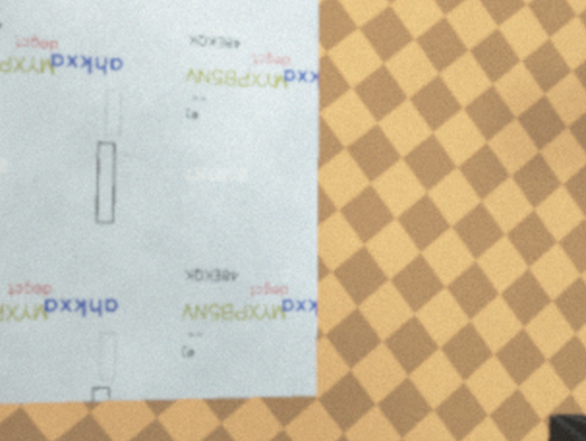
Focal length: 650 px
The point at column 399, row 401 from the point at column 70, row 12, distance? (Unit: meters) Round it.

approx 0.32 m

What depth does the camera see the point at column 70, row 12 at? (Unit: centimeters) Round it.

The camera is 37 cm from the point at column 70, row 12.

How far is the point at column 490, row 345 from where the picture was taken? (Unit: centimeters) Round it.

Estimated at 46 cm.

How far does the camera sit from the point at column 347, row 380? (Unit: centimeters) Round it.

Estimated at 42 cm.

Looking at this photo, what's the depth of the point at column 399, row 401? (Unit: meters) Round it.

Roughly 0.43 m from the viewpoint.

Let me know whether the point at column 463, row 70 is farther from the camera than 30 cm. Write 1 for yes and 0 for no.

1

